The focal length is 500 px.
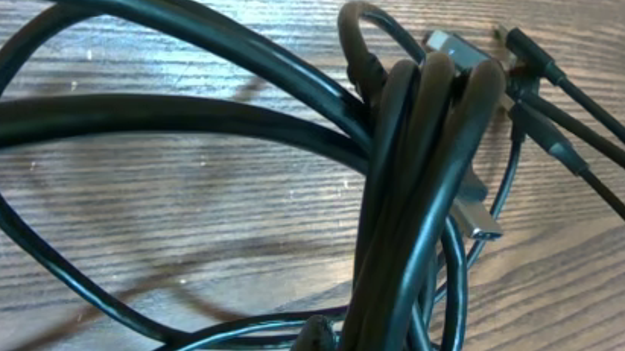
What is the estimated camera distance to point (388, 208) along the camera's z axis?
0.075 m

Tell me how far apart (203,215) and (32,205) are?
0.169ft

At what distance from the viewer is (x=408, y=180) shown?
2.95 inches

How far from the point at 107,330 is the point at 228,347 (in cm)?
4.1

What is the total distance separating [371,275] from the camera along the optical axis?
0.240 feet

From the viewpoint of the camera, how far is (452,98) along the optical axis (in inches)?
3.16

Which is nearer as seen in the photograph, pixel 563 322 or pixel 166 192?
pixel 166 192

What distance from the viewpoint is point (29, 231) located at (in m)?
0.158

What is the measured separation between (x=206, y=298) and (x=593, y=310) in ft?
0.638

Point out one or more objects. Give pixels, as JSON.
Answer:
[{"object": "silvery plug", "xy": [449, 47]}]

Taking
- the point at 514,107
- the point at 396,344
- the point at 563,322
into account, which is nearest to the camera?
the point at 396,344

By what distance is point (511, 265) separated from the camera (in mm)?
223

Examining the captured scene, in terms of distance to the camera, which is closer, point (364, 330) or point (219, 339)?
point (364, 330)

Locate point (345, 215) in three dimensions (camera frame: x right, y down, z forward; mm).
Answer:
(14, 16, 195)

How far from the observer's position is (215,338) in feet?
0.593

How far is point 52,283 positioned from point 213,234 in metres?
0.051

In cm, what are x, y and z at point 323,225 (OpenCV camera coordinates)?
(0.4, 1.9, 19.2)

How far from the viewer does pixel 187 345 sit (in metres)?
0.177
